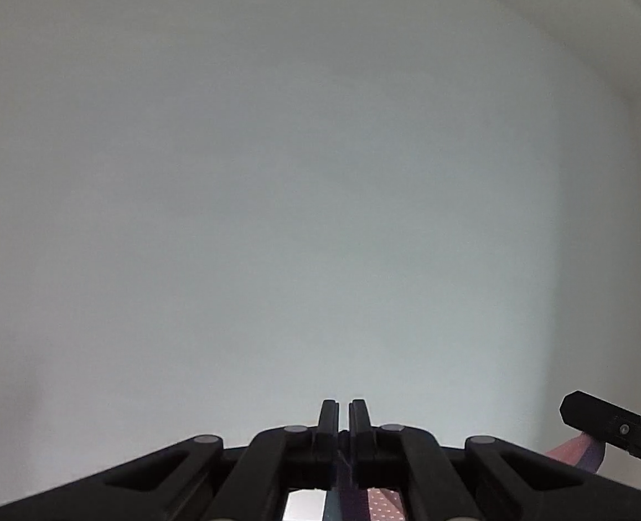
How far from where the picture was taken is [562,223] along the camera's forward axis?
96.2 cm

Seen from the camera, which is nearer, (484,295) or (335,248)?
(335,248)

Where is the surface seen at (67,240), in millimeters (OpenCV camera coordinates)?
(-441, -47, 624)

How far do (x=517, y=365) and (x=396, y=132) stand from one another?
1.927 feet

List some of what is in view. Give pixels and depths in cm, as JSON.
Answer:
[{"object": "white wall", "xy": [289, 182], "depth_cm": 75.3}]

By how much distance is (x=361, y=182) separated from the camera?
0.796 m

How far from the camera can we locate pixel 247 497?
6.4 cm

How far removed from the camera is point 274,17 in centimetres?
80.0

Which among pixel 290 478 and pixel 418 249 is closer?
pixel 290 478

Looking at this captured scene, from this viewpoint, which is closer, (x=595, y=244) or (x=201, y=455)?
(x=201, y=455)

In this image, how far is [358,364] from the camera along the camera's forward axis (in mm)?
739

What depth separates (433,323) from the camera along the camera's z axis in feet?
2.614

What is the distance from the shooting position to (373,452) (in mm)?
94

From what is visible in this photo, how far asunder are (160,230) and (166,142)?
0.166 meters

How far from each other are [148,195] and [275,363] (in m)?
0.370

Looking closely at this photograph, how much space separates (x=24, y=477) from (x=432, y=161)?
1.030m

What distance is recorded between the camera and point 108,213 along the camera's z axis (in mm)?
651

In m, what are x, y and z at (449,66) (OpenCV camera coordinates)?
(0.309, -0.492, 0.918)
